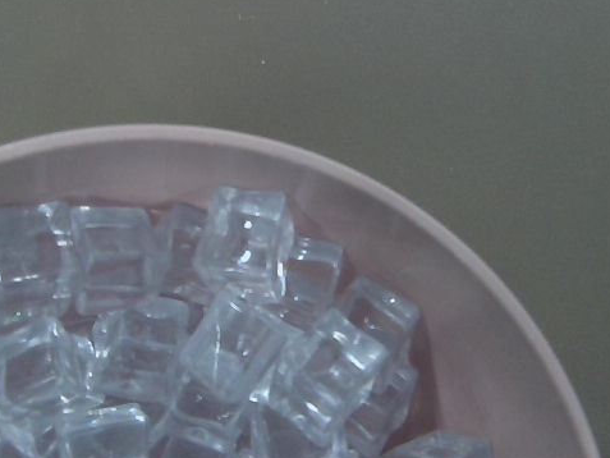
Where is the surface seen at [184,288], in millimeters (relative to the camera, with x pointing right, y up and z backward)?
(-33, -16, -163)

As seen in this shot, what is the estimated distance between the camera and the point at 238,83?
23.3 centimetres

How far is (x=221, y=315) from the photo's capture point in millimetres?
159

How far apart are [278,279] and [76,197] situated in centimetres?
5.7

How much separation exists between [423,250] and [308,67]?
11.9 cm

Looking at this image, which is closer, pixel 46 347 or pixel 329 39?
pixel 46 347

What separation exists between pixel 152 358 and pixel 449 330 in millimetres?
81

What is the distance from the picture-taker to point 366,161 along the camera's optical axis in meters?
0.24

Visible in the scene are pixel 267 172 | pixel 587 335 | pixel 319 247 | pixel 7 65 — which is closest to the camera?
pixel 267 172

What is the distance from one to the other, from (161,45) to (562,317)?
0.633 feet

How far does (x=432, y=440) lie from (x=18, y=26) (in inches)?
8.15

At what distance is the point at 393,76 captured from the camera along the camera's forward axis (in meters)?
0.24

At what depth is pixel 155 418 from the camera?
16.2 cm

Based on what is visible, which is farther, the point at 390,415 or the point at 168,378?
the point at 390,415

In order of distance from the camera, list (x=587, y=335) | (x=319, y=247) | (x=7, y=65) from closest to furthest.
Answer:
1. (x=319, y=247)
2. (x=7, y=65)
3. (x=587, y=335)

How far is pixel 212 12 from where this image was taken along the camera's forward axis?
9.19 inches

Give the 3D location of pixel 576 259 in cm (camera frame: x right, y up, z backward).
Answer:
(11.1, -1.2, -24.5)

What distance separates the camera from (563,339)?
24.2 centimetres

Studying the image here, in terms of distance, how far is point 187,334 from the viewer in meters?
0.16

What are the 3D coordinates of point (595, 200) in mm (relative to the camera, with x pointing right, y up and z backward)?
(121, 12, -248)

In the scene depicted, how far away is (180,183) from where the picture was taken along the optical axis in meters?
0.15

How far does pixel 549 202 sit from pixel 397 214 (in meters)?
0.14
